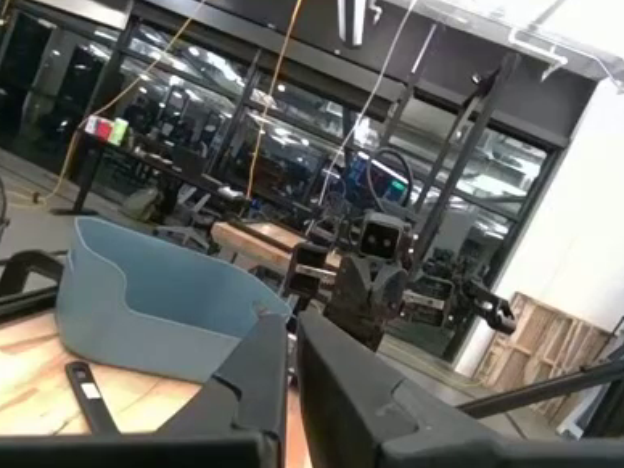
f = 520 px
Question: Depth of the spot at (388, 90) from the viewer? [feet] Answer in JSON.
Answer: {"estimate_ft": 15.3}

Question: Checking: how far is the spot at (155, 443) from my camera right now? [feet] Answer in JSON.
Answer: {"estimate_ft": 0.1}

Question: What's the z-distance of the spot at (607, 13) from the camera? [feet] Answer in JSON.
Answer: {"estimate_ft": 12.5}

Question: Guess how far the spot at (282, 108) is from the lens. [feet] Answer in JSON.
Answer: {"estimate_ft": 15.4}

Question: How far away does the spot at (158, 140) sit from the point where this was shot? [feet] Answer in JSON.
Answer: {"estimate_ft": 14.7}

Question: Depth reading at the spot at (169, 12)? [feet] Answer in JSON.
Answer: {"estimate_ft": 15.4}

